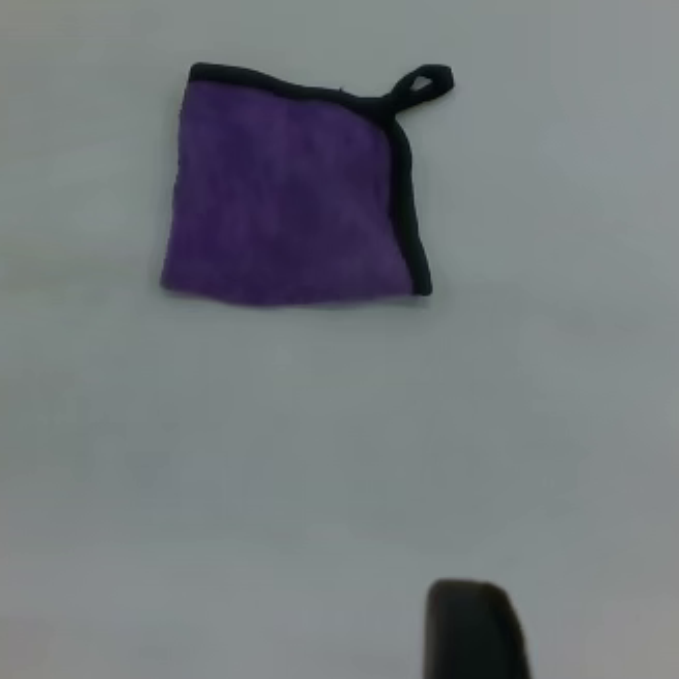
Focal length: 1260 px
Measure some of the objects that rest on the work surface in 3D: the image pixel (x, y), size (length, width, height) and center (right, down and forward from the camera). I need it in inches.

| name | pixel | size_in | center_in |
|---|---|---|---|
| purple cloth | [284, 193] | [4.6, 4.2, 0.6] | [-0.8, -2.8, 22.3] |

